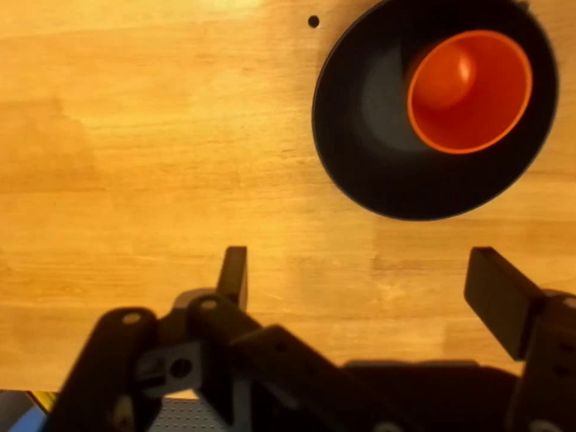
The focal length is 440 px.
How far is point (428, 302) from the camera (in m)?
0.478
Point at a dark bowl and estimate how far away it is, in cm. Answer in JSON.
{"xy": [402, 186], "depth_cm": 38.8}
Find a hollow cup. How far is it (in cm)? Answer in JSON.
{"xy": [483, 108], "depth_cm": 33.6}
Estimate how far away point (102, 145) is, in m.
0.444
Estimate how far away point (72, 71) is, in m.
0.412
